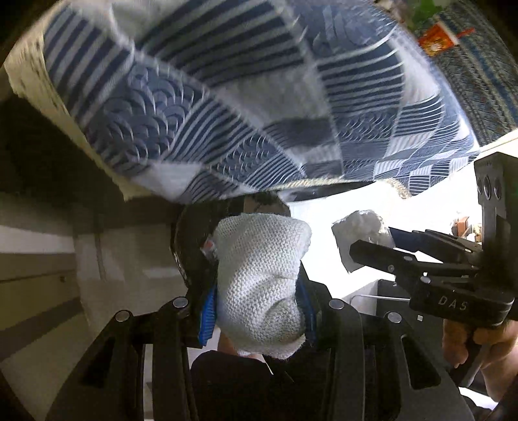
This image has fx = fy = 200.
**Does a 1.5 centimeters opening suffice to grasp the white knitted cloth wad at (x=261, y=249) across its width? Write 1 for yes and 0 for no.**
0

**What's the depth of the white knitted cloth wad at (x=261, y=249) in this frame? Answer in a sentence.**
The depth of the white knitted cloth wad at (x=261, y=249) is 9.2 centimeters.

